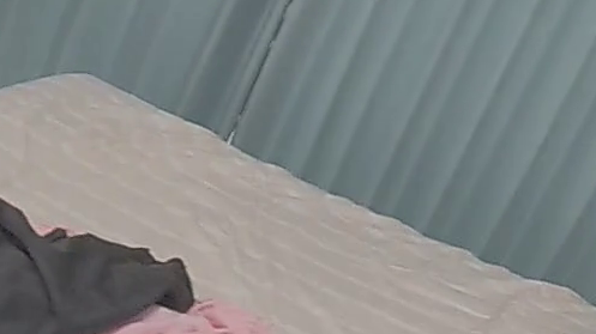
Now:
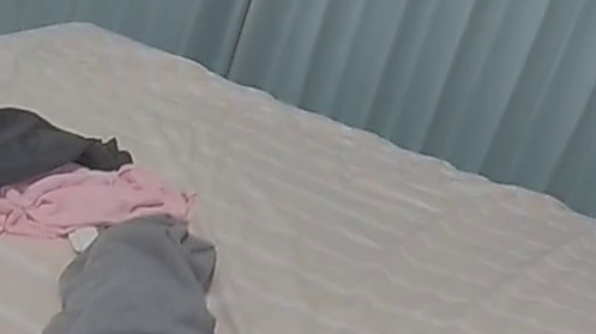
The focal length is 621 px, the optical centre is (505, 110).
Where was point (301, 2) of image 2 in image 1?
[316, 66]
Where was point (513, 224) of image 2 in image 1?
[550, 326]
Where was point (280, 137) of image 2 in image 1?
[315, 228]
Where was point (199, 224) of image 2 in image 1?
out of view
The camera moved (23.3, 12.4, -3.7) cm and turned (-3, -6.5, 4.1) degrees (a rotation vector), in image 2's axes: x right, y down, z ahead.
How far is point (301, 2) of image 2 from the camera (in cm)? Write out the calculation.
Match in image 1: (316, 66)
Lens distortion: too large to triangulate
Estimated depth: about 159.8 cm
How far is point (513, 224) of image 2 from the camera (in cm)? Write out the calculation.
Match in image 1: (550, 326)
Lens distortion: too large to triangulate
Estimated depth: about 121.5 cm
